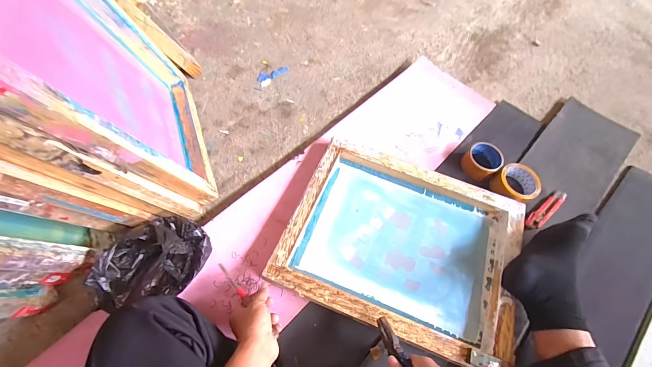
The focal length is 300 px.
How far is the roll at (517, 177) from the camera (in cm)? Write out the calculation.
Opposite edges: (489, 183), (541, 183)
True span across the line of sight ≈ 12.7 cm
Span in pixels = 541 - 489 = 52 px
Distance = focal length · true span / span in pixels = 300 · 12.7 / 52 = 73.3 cm
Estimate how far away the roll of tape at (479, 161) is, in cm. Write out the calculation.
Opposite edges: (467, 175), (496, 146)
True span across the line of sight ≈ 10.5 cm
Span in pixels = √((496 - 467)² + (175 - 146)²) = 41 px
Distance = focal length · true span / span in pixels = 300 · 10.5 / 41 = 76.8 cm
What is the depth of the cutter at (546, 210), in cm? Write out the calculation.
Opposite edges: (526, 229), (563, 192)
True span across the line of sight ≈ 12.6 cm
Span in pixels = √((563 - 526)² + (229 - 192)²) = 52 px
Distance = focal length · true span / span in pixels = 300 · 12.6 / 52 = 72.7 cm
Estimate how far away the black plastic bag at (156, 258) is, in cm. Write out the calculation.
Opposite edges: (86, 286), (207, 234)
True span across the line of sight ≈ 24.9 cm
Span in pixels = √((207 - 86)² + (286 - 234)²) = 132 px
Distance = focal length · true span / span in pixels = 300 · 24.9 / 132 = 56.6 cm
